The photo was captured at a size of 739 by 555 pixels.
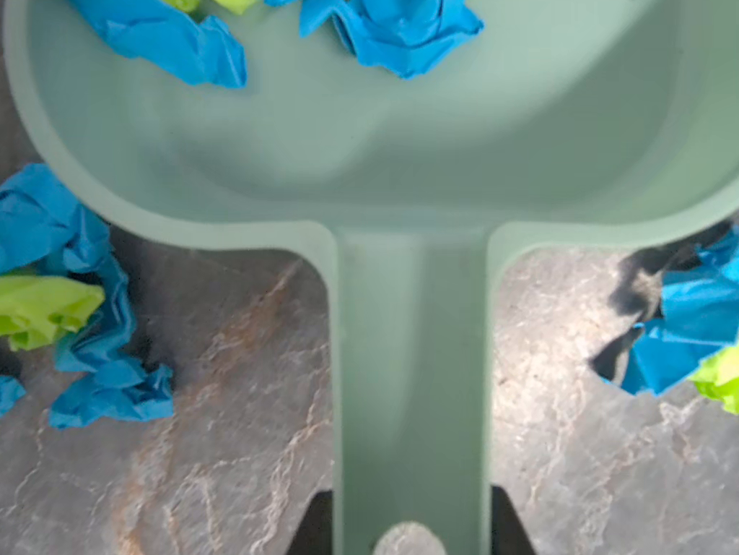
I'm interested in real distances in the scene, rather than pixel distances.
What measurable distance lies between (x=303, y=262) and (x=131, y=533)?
92 mm

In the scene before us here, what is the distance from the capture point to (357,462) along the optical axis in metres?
0.077

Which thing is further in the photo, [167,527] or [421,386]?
[167,527]

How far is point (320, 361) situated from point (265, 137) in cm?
5.8

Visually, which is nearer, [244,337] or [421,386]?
[421,386]

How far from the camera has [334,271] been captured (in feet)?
0.253

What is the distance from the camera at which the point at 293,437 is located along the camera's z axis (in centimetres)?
14.4

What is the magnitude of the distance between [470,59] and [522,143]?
2.3 cm

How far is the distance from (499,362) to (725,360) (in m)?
0.057

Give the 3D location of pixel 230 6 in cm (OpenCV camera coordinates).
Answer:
(-3.1, -5.8, 10.9)

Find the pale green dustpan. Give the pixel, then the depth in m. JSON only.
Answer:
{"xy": [522, 117], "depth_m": 0.113}

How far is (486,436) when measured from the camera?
75 millimetres

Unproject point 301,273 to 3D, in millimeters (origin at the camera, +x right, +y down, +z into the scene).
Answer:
(-18, -1, 132)

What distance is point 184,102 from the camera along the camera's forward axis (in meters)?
0.113

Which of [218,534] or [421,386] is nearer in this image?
[421,386]

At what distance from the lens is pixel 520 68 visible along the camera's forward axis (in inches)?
4.43

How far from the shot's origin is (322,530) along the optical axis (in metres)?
0.077

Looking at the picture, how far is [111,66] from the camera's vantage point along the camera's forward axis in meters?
0.104
